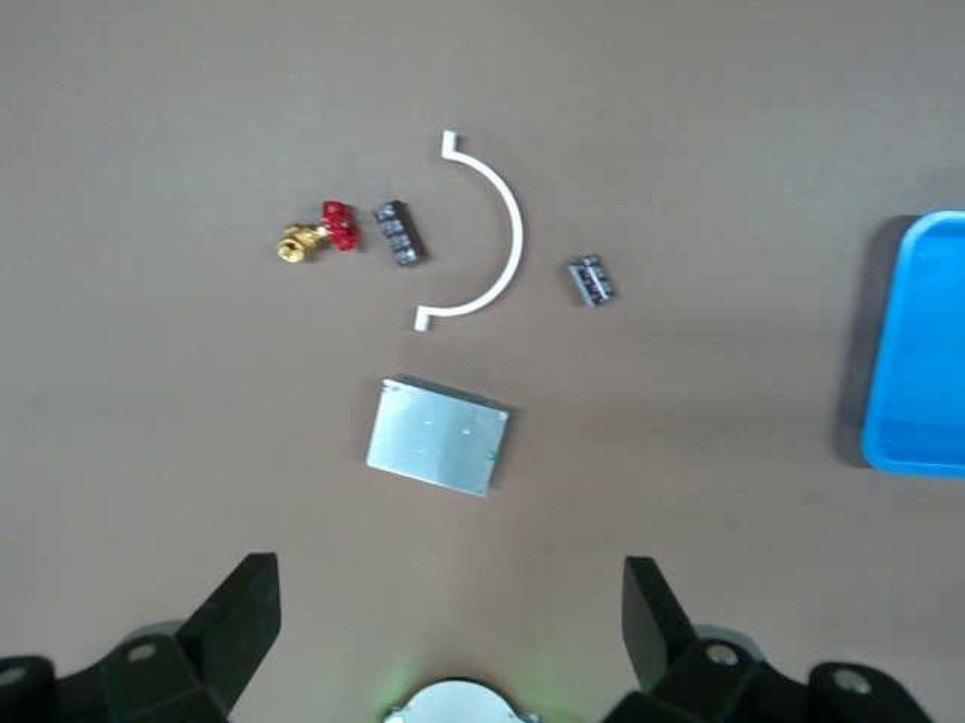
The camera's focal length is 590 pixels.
**Camera-to-metal box seen at (x=436, y=436) range in mm?**
612 millimeters

**What side-to-side motion aligns the claw with the metal box seen at (x=436, y=436) in mm?**
44 millimeters left

